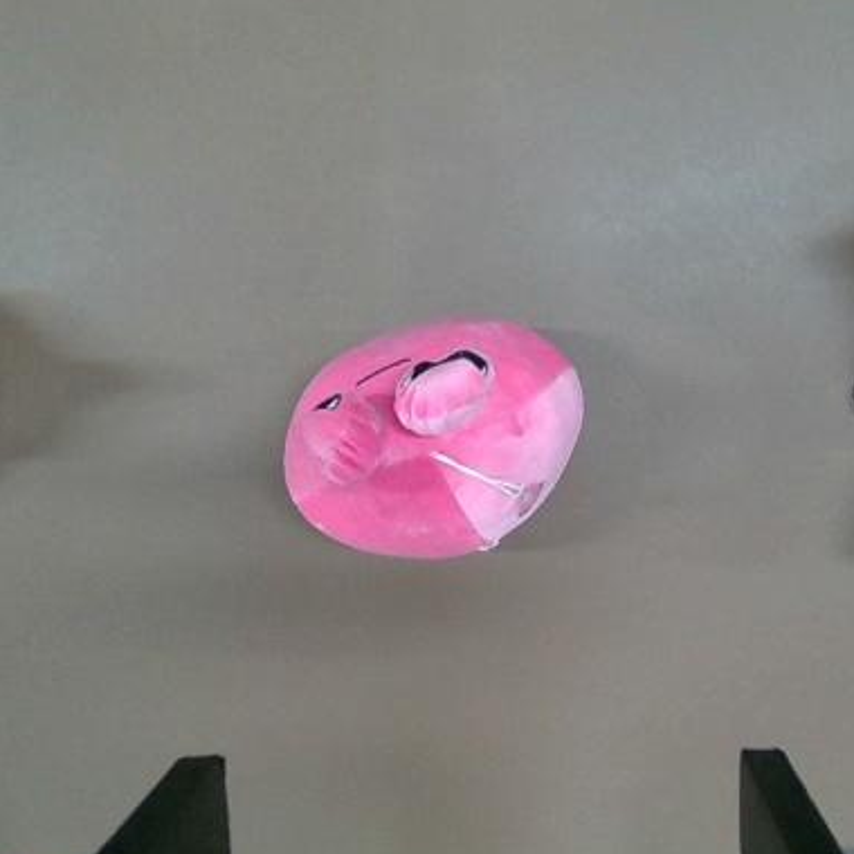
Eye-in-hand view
The scene depth at the pink toy is four hundred forty-two millimetres.
Lining the jaws up with the pink toy requires a translation of forty millimetres left and thirty-five millimetres up.
